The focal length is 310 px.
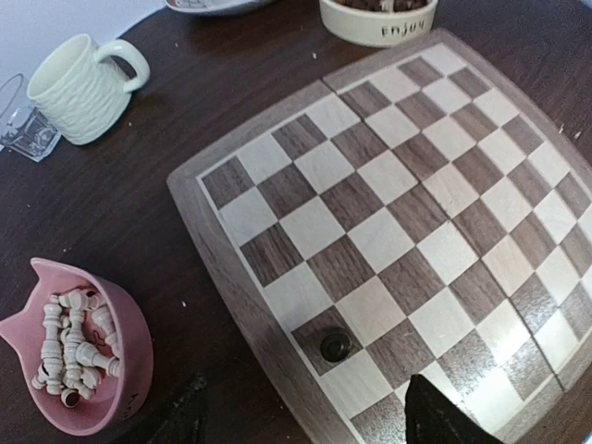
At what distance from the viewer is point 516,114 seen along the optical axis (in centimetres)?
19.8

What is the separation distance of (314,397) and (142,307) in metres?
0.145

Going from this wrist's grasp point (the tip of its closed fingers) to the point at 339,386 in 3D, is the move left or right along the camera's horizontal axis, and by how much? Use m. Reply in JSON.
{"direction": "right", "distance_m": 0.019}

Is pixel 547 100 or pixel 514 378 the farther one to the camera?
pixel 547 100

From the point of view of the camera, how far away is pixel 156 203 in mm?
241

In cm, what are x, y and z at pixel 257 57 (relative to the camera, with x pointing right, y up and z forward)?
(-4.8, 17.6, 28.2)

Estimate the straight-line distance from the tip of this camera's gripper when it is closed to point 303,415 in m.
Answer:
0.081

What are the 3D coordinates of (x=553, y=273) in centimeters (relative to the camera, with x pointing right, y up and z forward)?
(16.4, -2.8, 15.8)

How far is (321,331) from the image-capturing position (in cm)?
17.0

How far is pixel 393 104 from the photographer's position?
212 mm

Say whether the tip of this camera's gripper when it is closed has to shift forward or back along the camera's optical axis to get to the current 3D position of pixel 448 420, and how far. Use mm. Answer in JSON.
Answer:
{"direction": "back", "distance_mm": 30}

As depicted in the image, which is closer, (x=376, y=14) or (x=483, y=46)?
(x=376, y=14)

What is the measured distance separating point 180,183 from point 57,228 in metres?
0.171

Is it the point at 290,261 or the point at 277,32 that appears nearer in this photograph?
the point at 290,261

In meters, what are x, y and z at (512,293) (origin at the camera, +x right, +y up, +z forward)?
(0.128, -0.038, 0.159)

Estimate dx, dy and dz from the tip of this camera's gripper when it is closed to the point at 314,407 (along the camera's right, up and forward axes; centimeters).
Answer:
(0.4, -4.6, 6.4)

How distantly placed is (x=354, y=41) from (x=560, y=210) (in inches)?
9.52

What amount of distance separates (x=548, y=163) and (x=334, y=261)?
180 mm

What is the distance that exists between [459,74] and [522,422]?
0.261m

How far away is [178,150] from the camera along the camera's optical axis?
25.6 cm

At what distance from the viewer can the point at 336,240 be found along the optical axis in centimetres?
18.5

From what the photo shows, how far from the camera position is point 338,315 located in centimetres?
17.2

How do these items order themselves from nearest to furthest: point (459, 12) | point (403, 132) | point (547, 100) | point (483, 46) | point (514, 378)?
point (514, 378)
point (403, 132)
point (547, 100)
point (483, 46)
point (459, 12)

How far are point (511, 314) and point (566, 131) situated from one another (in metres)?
0.200

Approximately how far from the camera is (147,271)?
0.730 feet

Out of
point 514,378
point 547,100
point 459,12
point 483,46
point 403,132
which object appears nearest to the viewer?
point 514,378

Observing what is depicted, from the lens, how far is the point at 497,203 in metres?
0.179
